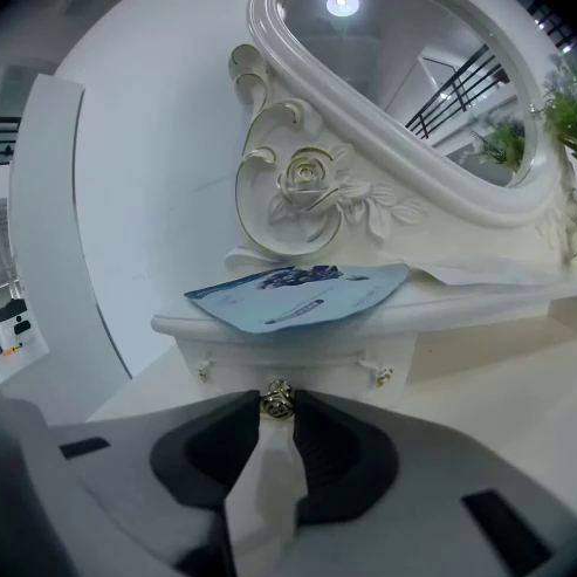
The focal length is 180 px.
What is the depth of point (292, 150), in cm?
15.5
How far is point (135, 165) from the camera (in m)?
0.28
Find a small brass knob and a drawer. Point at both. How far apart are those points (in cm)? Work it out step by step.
Small brass knob: at (275, 399), depth: about 8.2 cm
Drawer: at (296, 366), depth: about 8.9 cm
Difference across the image: about 1.9 cm
Depth difference = 8.9 - 8.2 = 0.7 cm
Distance = sqrt(difference across the image^2 + depth difference^2) = sqrt(1.9^2 + 0.7^2) = 2.0 cm
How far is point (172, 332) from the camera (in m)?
0.11
